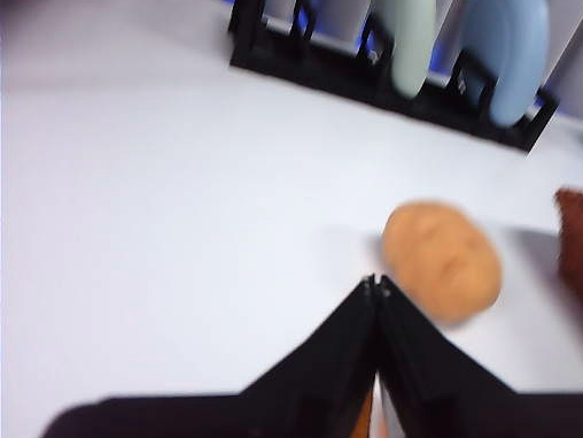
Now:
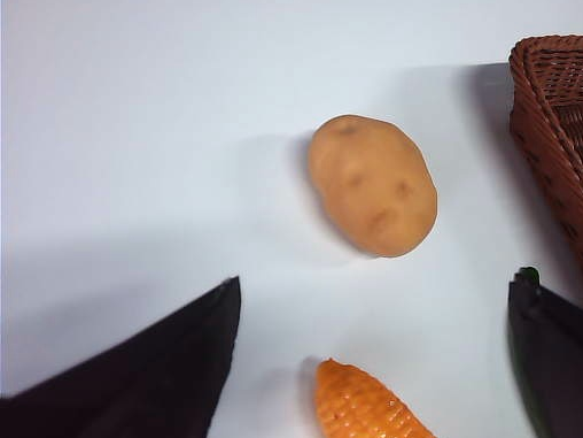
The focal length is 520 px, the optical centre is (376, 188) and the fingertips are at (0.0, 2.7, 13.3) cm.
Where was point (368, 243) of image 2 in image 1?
[440, 294]
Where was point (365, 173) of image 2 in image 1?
[439, 225]
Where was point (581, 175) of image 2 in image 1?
out of view
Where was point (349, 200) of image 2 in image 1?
[423, 248]
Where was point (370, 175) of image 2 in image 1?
[443, 226]
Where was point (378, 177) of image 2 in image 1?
[451, 228]
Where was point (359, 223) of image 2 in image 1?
[432, 270]
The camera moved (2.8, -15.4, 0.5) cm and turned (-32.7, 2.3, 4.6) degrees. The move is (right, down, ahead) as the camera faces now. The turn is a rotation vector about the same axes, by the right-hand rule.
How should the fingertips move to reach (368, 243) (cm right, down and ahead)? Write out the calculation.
Same point in image 1: (440, 294)
Lens distortion: small
Without the rotation = (440, 294) rotated by (32.7, -2.3, -4.6) degrees = (417, -18)
Parallax in y = -18 - 243 = -261 px
Pixels from centre = -18 - 188 = -206 px
Depth = (focal length · move down - pixels from centre · move ahead) / parallax = (520 · (-15.4) - (-206) · 0.5) / (-261) = (-8008 - (-103)) / (-261) = -7905 / (-261) = 30.3 cm
Right of the camera = (x - centre x) · depth / focal length = (368 - 376) · 30.3 / 520 = -0.5 cm
Down from the camera = (y - centre y) · depth / focal length = (243 - 188) · 30.3 / 520 = 3.2 cm
From the fingertips = (right, down, depth) - fingertips = (-0.5, 3.2, 30.3) - (0.0, 2.7, 13.3) = (-0.5, 0.5, 17.0) cm
Between the fingers? no
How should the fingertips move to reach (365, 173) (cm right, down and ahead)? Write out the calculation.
Same point in image 1: (439, 225)
Lens distortion: small
Without the rotation = (439, 225) rotated by (32.7, -2.3, -4.6) degrees = (414, -100)
Parallax in y = -100 - 173 = -273 px
Pixels from centre = -100 - 188 = -288 px
Depth = (focal length · move down - pixels from centre · move ahead) / parallax = (520 · (-15.4) - (-288) · 0.5) / (-273) = (-8008 - (-144)) / (-273) = -7864 / (-273) = 28.8 cm
Right of the camera = (x - centre x) · depth / focal length = (365 - 376) · 28.8 / 520 = -0.6 cm
Down from the camera = (y - centre y) · depth / focal length = (173 - 188) · 28.8 / 520 = -0.8 cm
From the fingertips = (right, down, depth) - fingertips = (-0.6, -0.8, 28.8) - (0.0, 2.7, 13.3) = (-0.6, -3.5, 15.5) cm
Between the fingers? no
